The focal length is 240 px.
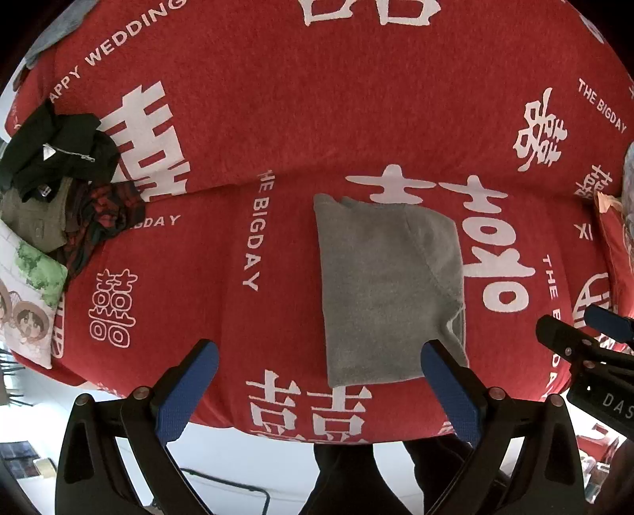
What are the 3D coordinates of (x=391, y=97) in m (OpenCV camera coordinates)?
(0.113, -0.269, 0.300)

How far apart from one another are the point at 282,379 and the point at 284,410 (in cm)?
5.6

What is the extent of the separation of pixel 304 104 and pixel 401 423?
53.7 centimetres

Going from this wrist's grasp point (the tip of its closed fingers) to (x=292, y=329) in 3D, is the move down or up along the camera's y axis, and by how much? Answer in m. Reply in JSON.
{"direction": "down", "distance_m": 0.058}

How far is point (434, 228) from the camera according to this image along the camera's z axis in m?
0.351

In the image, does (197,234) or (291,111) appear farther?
(197,234)

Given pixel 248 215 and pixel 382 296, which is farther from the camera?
pixel 248 215

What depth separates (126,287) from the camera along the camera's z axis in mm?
406

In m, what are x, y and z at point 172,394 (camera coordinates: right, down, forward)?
(-0.056, 0.048, 0.072)

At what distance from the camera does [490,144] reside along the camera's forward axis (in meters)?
0.335

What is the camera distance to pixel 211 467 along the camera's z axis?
0.811 m

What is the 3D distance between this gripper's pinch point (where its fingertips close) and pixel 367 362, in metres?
0.210

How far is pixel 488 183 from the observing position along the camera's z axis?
0.432m

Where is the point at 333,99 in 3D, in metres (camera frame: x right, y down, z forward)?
(0.022, -0.263, 0.312)

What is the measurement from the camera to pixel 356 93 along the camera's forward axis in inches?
11.84

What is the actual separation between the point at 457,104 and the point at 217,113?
41.1cm

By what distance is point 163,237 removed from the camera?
44.4 cm

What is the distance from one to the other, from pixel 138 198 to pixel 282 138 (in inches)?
15.24

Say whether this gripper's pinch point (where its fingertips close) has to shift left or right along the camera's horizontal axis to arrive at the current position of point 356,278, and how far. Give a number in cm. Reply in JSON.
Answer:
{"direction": "right", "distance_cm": 5.1}

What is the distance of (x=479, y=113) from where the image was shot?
291 mm

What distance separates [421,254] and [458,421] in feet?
0.975

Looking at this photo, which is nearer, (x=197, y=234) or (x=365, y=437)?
(x=365, y=437)

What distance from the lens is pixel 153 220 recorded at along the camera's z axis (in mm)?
458

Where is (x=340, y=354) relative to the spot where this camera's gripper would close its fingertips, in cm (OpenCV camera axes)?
(3.0, 7.9, 18.5)

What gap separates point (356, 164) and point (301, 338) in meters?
0.333
